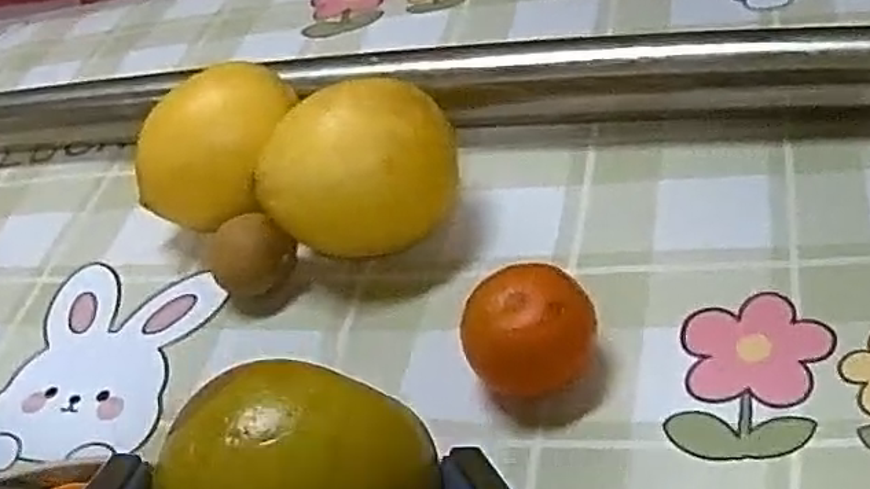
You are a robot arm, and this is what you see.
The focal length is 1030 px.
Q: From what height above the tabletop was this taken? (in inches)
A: 8.2 inches
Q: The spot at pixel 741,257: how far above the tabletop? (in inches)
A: 0.0 inches
